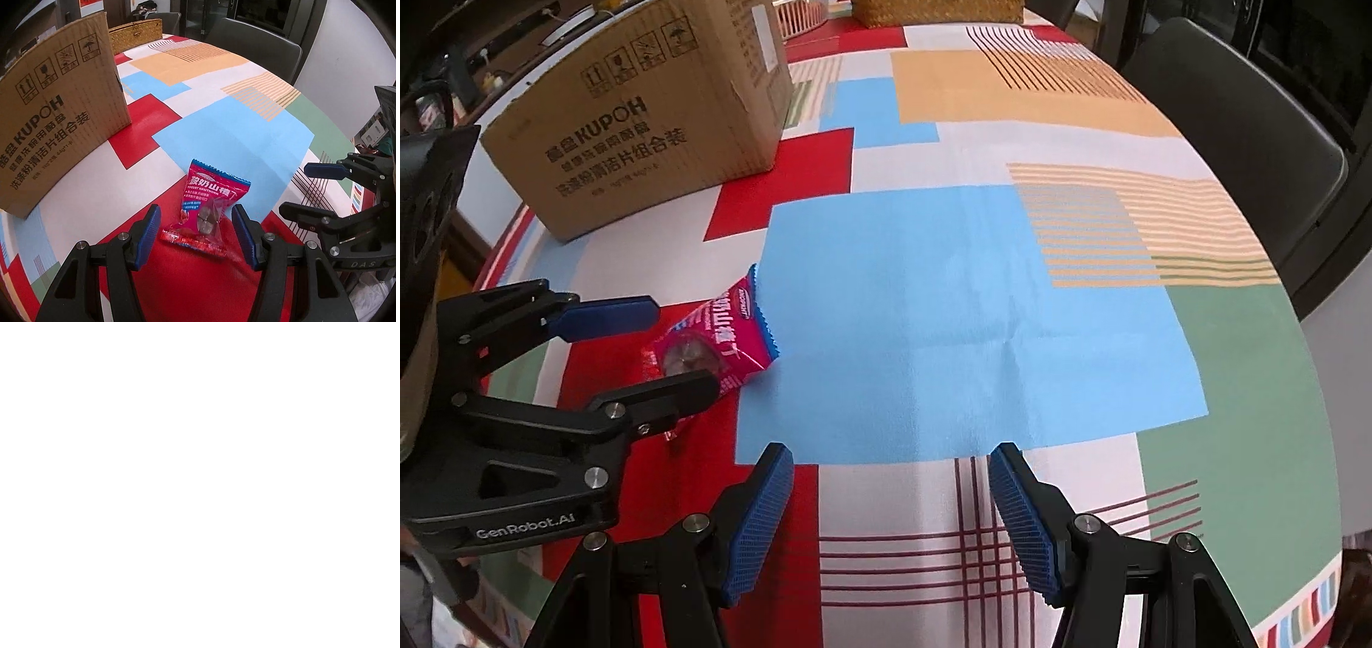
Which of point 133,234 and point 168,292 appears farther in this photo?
point 168,292

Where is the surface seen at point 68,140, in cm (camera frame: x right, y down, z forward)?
(-13.8, -3.0, 11.9)

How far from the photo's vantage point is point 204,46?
0.364m

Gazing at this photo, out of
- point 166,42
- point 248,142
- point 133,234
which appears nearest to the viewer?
point 133,234

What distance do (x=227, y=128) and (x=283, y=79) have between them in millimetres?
373

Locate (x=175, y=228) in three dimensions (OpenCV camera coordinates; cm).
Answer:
(-1.7, 4.7, 11.3)

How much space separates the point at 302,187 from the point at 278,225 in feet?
0.213

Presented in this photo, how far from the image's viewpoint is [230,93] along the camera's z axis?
23.5 centimetres

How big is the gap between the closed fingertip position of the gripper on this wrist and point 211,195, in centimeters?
2.2

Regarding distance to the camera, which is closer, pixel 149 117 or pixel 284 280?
pixel 284 280

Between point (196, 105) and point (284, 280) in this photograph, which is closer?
point (284, 280)

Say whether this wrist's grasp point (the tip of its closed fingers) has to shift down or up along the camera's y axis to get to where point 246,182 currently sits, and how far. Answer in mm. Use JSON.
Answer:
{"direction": "up", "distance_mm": 23}

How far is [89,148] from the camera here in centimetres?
15.2

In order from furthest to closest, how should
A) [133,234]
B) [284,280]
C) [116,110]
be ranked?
[116,110], [133,234], [284,280]

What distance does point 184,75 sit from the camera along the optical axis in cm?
25.7

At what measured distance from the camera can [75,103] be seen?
100mm

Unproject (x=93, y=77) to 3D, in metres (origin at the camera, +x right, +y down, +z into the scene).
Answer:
(-0.094, -0.083, 0.097)

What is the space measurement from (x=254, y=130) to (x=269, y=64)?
14.88 inches

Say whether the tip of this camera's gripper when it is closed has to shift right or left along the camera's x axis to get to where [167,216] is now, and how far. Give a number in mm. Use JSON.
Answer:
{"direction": "left", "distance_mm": 26}

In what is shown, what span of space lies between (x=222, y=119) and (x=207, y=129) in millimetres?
30

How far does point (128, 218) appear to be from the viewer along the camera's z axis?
13.0 centimetres

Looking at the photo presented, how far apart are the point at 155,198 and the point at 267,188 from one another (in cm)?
12.0

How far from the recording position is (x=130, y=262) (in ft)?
0.197

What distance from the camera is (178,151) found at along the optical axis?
169 mm

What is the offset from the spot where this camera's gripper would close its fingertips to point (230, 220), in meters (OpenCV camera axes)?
(0.033, 0.014, 0.006)

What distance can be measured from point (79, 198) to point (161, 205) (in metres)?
0.099

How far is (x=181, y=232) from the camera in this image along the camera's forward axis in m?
0.111
